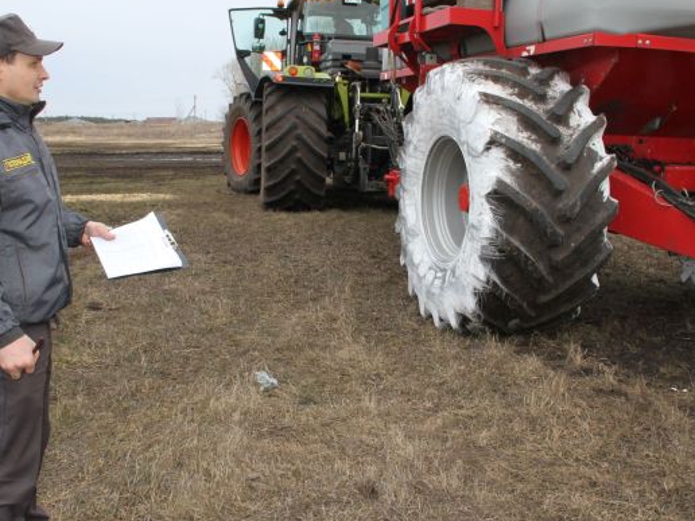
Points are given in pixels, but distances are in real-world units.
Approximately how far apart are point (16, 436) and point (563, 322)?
297cm

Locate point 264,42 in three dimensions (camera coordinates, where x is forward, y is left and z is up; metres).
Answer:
(10.83, 1.13, 2.97)

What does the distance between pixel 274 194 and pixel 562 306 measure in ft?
16.6

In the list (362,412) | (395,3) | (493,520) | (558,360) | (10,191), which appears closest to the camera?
(10,191)

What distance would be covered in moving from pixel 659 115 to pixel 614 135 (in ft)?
0.87

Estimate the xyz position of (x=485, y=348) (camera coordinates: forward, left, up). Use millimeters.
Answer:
(4213, -736, -466)

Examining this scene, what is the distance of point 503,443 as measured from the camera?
3.22 metres

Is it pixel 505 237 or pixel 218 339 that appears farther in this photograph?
pixel 218 339

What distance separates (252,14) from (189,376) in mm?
7894

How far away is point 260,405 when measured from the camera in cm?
356

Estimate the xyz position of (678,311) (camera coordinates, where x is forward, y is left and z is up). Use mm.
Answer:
(5175, -2169, -335)

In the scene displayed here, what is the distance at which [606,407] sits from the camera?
3560 millimetres

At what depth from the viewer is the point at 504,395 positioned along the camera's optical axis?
370 centimetres

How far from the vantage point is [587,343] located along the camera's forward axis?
4433 millimetres

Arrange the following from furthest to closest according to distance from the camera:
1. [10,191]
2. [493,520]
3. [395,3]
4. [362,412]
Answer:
[395,3] > [362,412] > [493,520] > [10,191]

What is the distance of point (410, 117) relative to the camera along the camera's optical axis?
202 inches

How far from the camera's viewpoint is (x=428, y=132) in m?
4.82

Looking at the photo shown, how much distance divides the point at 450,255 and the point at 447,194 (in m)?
0.44

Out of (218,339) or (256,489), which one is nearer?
(256,489)

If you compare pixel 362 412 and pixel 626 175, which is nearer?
pixel 362 412

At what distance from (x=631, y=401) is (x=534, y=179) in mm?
1120

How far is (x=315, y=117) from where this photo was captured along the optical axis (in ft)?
27.6

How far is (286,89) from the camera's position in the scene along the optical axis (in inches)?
334
